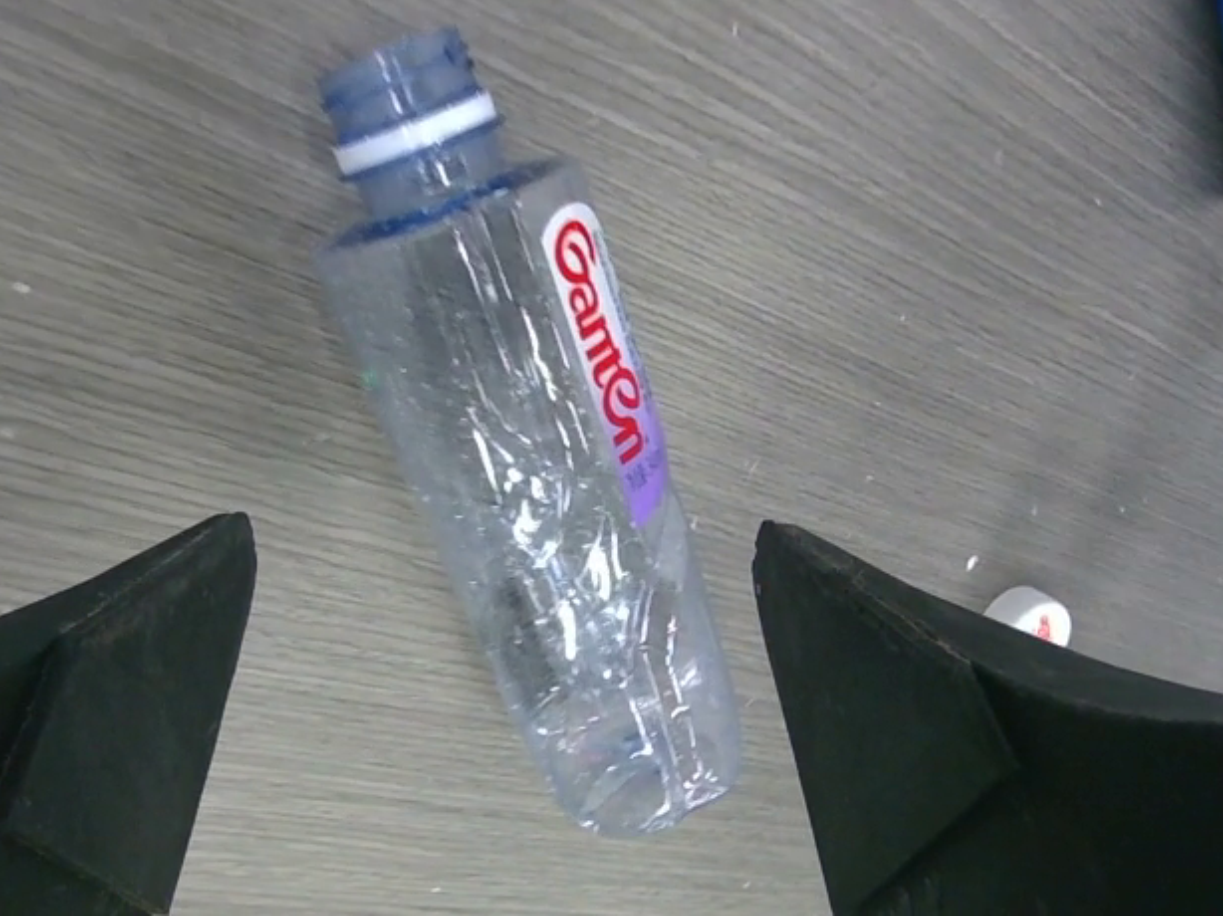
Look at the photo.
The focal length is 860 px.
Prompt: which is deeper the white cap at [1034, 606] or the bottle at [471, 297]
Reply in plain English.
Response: Depth comparison of the white cap at [1034, 606] and the bottle at [471, 297]: the farther is the white cap.

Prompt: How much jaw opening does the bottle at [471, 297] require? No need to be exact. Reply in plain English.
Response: In reality, the bottle at [471, 297] is 5 cm wide.

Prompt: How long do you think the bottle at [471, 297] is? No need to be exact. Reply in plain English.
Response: Measured end to end, the bottle at [471, 297] is approximately 18 cm.

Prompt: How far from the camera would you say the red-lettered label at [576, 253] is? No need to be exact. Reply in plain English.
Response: Relative to the camera, the red-lettered label at [576, 253] sits at a depth of 15 cm.

